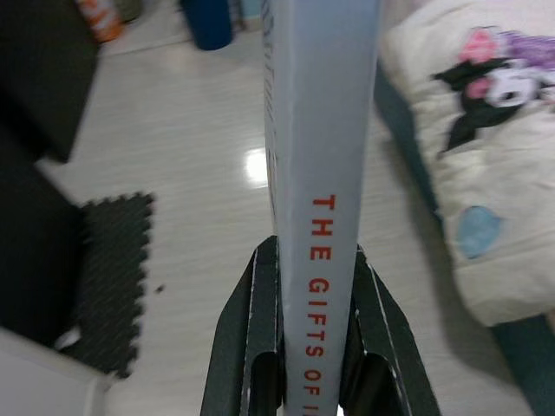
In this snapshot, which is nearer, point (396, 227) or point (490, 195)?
point (490, 195)

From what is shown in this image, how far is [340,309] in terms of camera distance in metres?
0.07

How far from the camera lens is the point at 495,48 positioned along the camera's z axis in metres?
0.61

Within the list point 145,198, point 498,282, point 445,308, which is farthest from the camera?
point 145,198

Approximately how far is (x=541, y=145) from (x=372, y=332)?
0.58 metres

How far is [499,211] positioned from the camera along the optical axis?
540 mm

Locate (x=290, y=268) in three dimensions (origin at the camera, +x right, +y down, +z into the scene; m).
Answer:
(0.001, 0.010, 0.063)

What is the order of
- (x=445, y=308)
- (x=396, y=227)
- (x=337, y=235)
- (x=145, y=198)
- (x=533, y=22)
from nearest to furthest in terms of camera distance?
1. (x=337, y=235)
2. (x=533, y=22)
3. (x=445, y=308)
4. (x=396, y=227)
5. (x=145, y=198)

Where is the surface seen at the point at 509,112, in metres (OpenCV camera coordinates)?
(0.347, -0.151, 0.559)

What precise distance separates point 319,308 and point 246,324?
0.02 metres

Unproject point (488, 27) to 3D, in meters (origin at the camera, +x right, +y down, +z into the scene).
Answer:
(0.357, -0.321, 0.635)

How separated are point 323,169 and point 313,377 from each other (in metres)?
0.04

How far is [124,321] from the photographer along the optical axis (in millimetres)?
898

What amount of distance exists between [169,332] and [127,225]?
389mm

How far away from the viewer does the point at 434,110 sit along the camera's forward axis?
685mm

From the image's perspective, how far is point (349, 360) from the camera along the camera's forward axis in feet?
0.23

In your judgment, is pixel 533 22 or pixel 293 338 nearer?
pixel 293 338

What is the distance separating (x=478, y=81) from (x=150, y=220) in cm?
90.3

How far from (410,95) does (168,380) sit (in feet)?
2.67

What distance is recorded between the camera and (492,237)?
0.55 m

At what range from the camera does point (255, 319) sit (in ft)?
0.23

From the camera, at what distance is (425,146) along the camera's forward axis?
2.362ft
